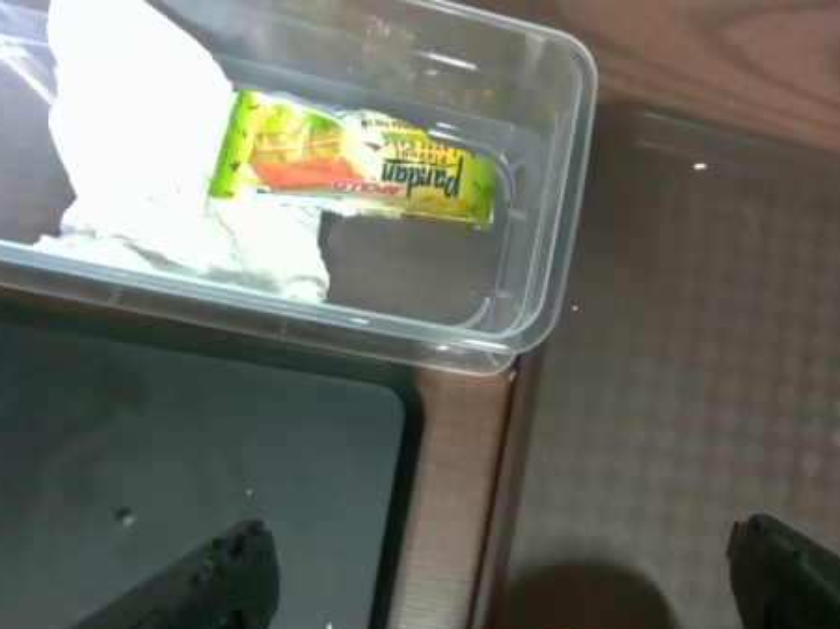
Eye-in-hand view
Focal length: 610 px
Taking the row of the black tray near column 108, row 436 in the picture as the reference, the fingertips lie below it.
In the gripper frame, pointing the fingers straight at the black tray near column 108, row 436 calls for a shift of 19.3 cm to the left and 10.2 cm down.
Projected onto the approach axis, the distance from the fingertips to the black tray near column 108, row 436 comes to 17.3 cm.
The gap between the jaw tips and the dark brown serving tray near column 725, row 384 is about 27.7 cm.
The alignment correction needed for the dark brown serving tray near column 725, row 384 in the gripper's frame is 12.7 cm to the right and 10.2 cm down.
